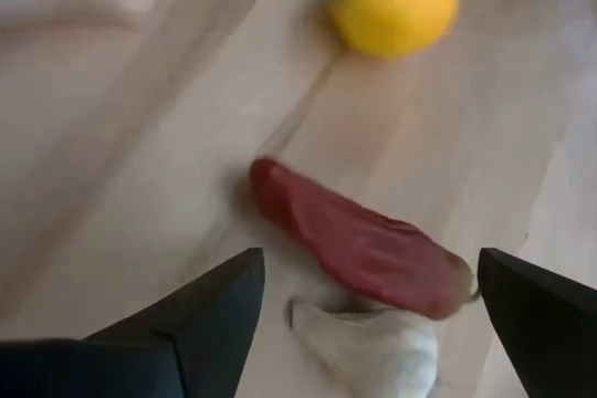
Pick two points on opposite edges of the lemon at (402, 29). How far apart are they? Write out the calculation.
Real span ~ 5.8 cm
Edge pixels: (334, 29), (449, 29)
Span in pixels = 449 - 334 = 115 px
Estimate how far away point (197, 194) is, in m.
0.14
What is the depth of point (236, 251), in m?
0.15
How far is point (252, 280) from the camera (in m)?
0.09
